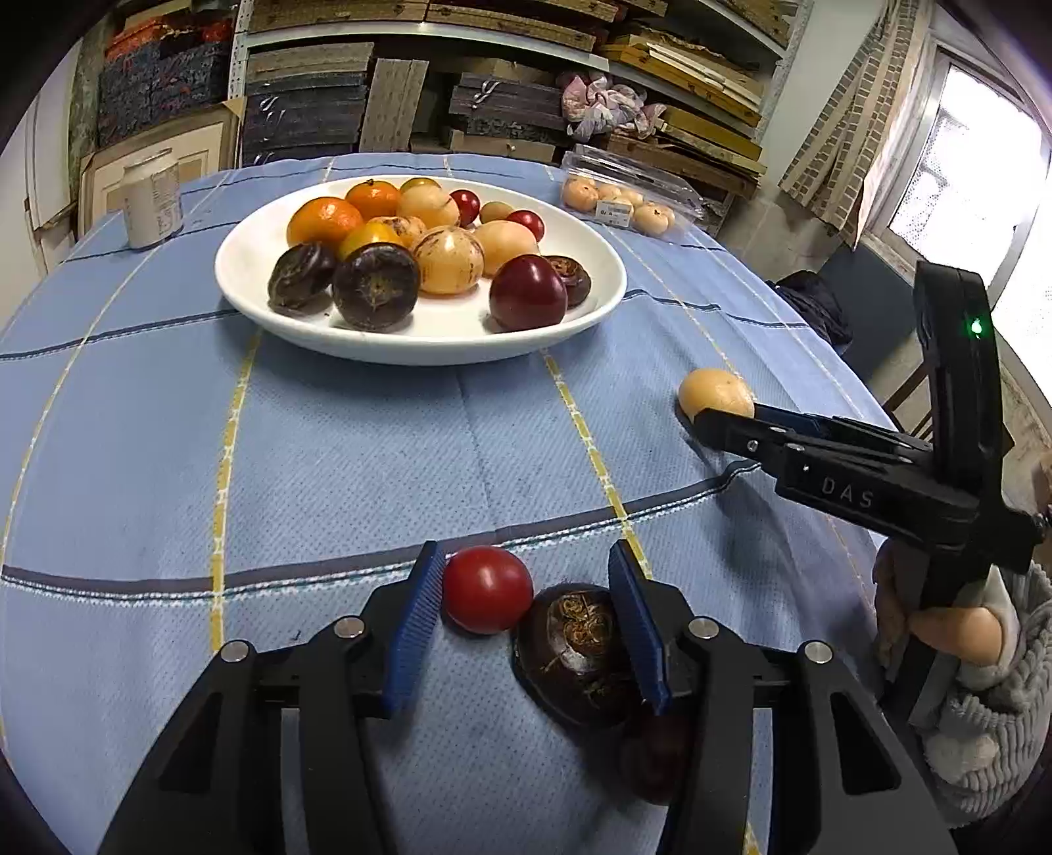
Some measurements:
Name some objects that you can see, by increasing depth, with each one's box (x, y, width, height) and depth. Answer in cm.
- red cherry tomato: [443, 546, 90, 89]; 10.8 cm
- white plate: [215, 176, 412, 190]; 19.8 cm
- red cherry tomato: [505, 209, 40, 33]; 26.5 cm
- red cherry tomato: [450, 189, 31, 38]; 27.3 cm
- clear plastic fruit container: [560, 144, 154, 99]; 40.6 cm

